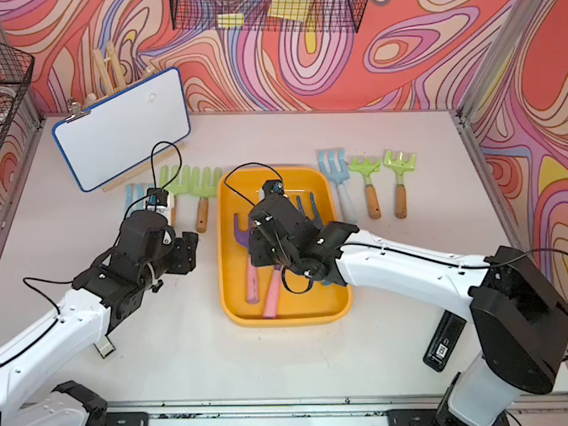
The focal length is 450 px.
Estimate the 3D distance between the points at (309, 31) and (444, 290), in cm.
74.8
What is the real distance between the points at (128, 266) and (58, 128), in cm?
36.8
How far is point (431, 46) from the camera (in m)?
1.115
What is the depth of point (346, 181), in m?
1.073
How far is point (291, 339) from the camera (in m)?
0.852
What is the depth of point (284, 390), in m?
0.805
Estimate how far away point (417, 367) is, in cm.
83.1
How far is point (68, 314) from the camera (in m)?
0.544
